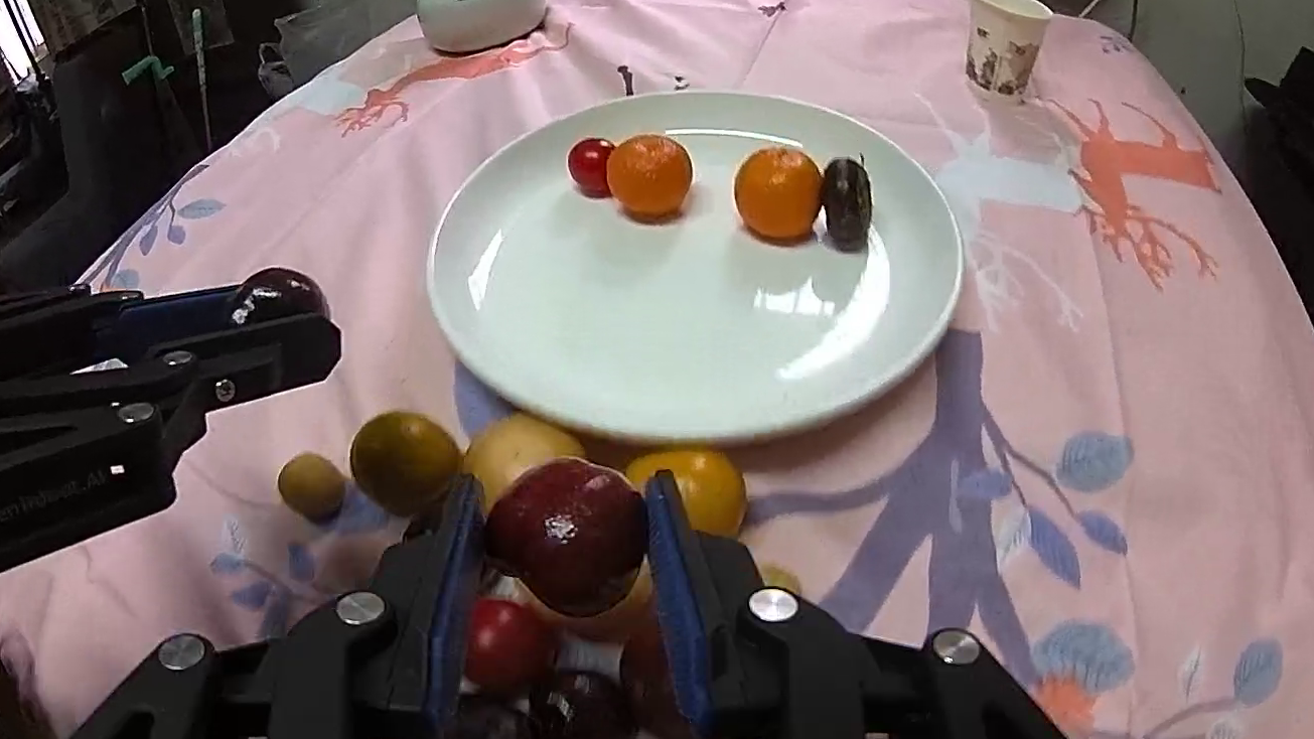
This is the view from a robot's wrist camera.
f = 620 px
Operator: Suppose you list the objects from nearest to farthest relative to the camera. Is the small red fruit at (591, 165) listed earlier than the dark red plum? Answer in JSON.
Robot: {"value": "no"}
Operator: Would the dark red plum need a longer hook than the small red fruit at (591, 165) to pull it in to the camera? Answer in JSON.
Robot: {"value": "no"}
